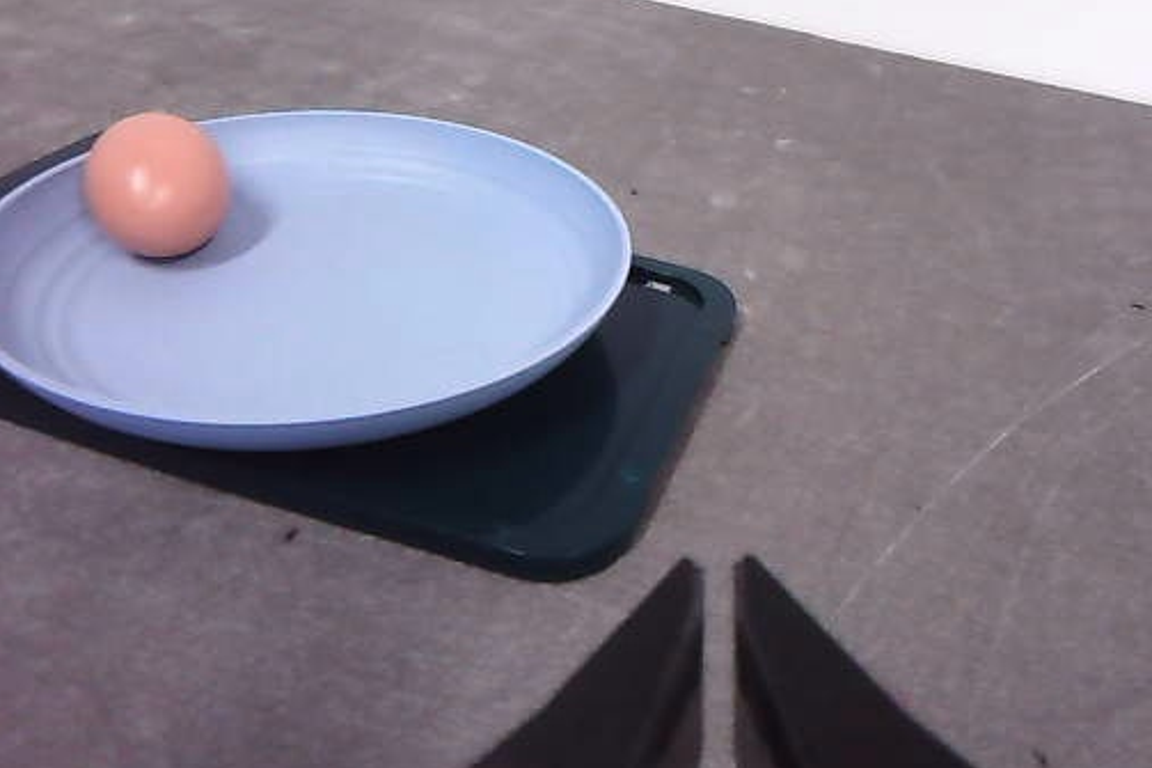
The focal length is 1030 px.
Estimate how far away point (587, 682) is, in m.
0.091
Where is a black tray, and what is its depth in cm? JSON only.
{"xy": [534, 489], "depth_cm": 29.2}
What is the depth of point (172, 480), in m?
0.281
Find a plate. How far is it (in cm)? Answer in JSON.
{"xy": [401, 267], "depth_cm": 37.2}
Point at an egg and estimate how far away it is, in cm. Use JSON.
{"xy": [156, 182], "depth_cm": 33.6}
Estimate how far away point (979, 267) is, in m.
0.463
